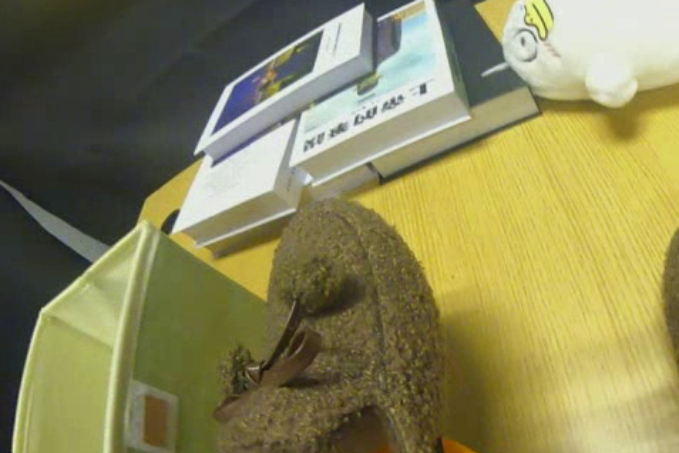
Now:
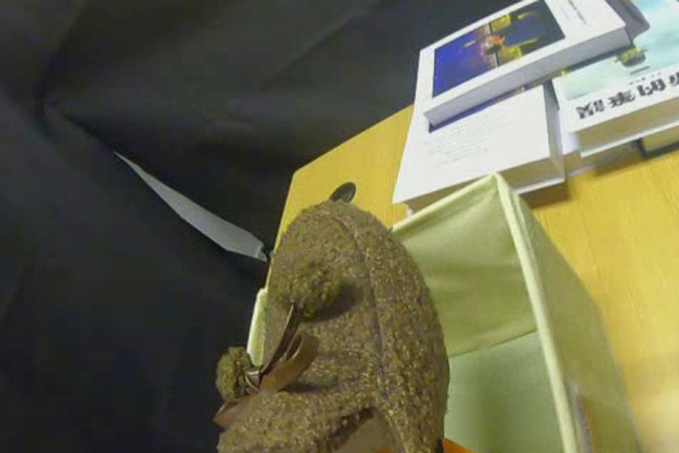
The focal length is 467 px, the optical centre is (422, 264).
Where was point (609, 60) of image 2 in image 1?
[350, 89]
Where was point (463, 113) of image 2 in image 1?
[236, 148]
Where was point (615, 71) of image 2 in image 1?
[349, 101]
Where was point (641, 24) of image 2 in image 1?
[393, 48]
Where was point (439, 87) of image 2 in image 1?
[218, 125]
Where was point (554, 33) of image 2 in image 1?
[308, 66]
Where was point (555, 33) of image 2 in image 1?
[309, 66]
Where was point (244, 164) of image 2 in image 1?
[104, 191]
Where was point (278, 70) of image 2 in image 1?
[123, 104]
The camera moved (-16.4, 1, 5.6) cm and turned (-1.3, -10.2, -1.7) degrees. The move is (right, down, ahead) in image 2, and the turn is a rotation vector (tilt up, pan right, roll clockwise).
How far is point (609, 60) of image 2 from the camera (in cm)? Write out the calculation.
In image 1: (350, 89)
Lens distortion: too large to triangulate
Depth: about 37.2 cm
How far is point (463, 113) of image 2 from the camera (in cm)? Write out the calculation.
In image 1: (236, 148)
Lens distortion: too large to triangulate
Depth: about 45.5 cm
